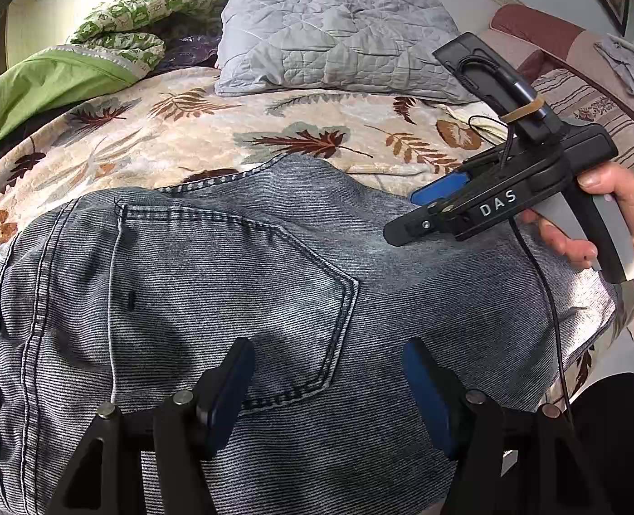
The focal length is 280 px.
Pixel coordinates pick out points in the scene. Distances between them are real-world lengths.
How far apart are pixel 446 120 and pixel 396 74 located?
141 millimetres

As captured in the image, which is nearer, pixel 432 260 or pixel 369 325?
pixel 369 325

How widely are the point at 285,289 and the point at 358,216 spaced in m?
0.088

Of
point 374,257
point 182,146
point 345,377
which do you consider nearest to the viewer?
point 345,377

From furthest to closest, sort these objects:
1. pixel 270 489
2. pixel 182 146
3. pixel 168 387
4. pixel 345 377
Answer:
pixel 182 146 > pixel 345 377 > pixel 168 387 > pixel 270 489

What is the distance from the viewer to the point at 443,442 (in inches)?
2.36

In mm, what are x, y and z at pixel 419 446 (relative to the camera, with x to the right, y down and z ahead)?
(45, 84, 97)

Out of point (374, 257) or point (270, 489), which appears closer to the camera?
point (270, 489)

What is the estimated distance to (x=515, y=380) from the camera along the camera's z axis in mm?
120

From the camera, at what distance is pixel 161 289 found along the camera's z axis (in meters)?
0.115

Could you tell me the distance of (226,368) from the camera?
86mm

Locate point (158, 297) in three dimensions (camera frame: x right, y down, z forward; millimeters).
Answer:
(-73, 18, 113)

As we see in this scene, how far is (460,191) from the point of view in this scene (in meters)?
0.137

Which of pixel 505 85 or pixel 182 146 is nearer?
pixel 505 85

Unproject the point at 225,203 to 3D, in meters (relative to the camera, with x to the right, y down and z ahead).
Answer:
(-0.058, -0.034, 0.168)

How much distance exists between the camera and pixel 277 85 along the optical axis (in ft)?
1.438

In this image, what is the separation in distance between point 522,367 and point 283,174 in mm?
214

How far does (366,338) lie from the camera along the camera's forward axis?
13.2cm

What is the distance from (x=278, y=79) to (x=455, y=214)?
43.4cm

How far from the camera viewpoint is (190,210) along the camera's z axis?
0.466ft

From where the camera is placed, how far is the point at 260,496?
72 millimetres

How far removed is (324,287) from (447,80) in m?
0.575

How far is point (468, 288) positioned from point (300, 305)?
0.348 ft
